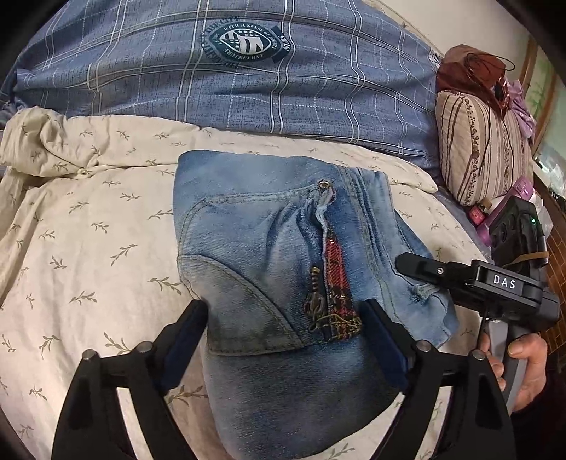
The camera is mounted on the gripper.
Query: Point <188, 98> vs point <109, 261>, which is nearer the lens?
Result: Point <109, 261>
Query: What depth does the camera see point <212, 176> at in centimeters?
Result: 15.1 centimeters
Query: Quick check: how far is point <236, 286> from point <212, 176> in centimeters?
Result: 8.8 centimeters
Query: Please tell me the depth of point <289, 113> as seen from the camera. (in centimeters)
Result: 33.2 centimeters
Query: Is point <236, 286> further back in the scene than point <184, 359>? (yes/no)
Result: Yes
